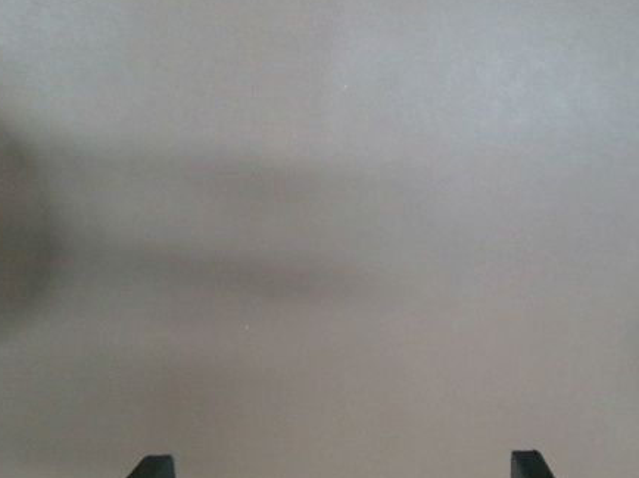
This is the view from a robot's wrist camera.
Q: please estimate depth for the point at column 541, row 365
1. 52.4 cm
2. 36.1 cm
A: 1.
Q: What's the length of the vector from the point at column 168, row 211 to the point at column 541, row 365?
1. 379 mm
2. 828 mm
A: 1.
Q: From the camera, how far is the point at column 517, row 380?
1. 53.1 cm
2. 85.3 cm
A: 1.
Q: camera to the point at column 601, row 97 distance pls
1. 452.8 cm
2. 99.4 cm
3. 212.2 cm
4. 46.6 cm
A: 4.
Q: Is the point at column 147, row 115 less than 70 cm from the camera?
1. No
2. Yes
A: 2.
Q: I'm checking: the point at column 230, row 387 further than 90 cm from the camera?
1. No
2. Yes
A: 1.
